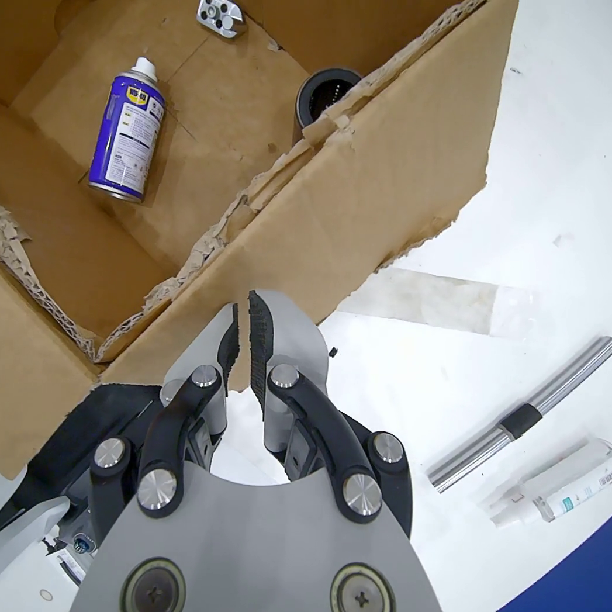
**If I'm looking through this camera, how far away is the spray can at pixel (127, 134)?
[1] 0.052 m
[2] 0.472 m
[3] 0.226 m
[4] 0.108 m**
3

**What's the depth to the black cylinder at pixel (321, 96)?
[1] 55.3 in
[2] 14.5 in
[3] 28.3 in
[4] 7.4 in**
4

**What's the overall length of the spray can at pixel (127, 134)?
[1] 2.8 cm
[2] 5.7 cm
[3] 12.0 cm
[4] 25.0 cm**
3

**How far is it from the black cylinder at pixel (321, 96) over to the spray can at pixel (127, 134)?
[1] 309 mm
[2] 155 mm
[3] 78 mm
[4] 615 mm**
2

